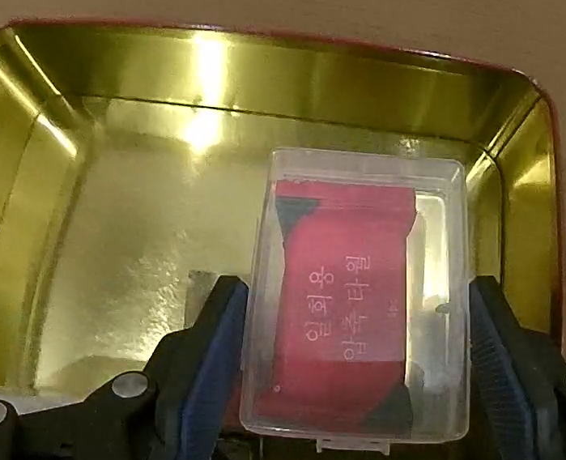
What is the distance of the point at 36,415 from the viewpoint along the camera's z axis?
0.263ft

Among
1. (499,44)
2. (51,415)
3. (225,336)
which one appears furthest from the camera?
(499,44)

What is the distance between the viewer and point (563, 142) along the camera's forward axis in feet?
0.468

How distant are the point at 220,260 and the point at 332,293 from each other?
0.044 m

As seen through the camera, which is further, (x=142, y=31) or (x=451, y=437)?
(x=142, y=31)

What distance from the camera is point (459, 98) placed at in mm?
128

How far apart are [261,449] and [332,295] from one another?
0.051m

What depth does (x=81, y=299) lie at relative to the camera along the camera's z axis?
0.150 m

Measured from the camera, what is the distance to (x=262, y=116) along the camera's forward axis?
0.522 ft

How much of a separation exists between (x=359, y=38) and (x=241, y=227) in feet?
0.253

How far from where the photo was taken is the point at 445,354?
0.109 metres

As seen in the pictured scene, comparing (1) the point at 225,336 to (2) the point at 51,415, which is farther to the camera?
(1) the point at 225,336

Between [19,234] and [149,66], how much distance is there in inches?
2.71

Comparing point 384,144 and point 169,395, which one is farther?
point 384,144

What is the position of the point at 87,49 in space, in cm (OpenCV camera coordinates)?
(-6.2, -5.2, 13.7)

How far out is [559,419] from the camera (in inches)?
2.76

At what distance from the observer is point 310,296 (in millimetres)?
117

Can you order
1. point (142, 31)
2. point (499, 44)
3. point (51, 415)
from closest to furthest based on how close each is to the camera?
point (51, 415) → point (142, 31) → point (499, 44)

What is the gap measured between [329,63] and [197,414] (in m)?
0.092

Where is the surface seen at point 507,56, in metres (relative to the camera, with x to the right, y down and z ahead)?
(0.078, -0.060, 0.154)

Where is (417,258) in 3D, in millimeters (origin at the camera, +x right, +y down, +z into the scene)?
(32, 7, 118)

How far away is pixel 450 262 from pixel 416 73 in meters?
0.050

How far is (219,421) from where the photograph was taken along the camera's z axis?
0.304 feet
